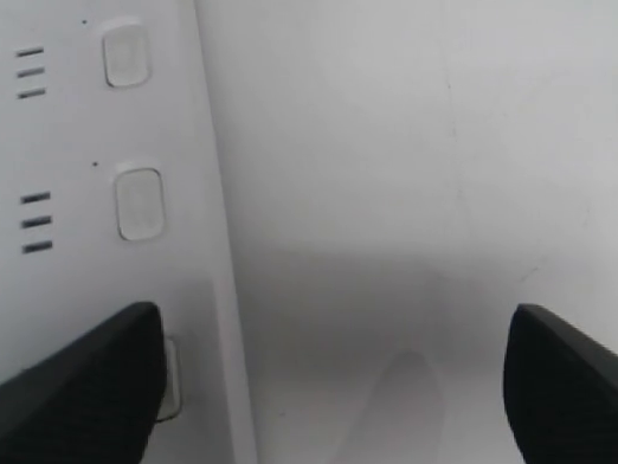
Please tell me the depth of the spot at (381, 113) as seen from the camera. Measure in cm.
17.5 cm
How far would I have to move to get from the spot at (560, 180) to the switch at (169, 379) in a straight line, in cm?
12.0 cm
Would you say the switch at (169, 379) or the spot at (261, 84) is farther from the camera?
The spot at (261, 84)
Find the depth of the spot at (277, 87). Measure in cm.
18.0 cm
